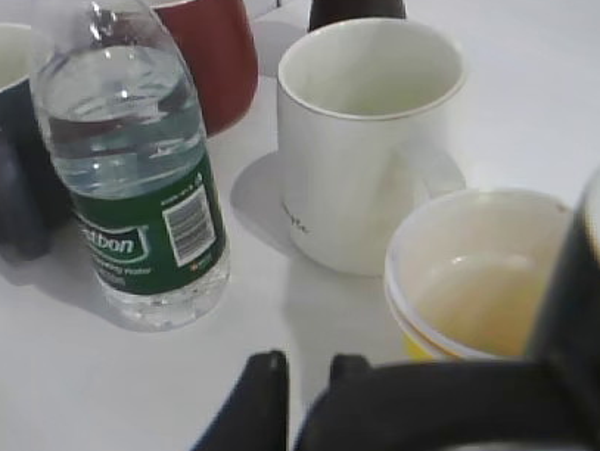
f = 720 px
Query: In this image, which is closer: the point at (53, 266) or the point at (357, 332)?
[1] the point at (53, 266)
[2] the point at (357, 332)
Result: [2] the point at (357, 332)
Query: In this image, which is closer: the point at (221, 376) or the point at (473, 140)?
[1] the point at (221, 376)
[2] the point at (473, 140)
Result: [1] the point at (221, 376)
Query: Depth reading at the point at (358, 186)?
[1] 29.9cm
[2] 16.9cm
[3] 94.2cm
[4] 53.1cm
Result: [1] 29.9cm
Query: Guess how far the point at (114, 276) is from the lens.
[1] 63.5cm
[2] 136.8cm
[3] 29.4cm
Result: [3] 29.4cm
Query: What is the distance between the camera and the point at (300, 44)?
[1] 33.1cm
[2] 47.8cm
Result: [1] 33.1cm
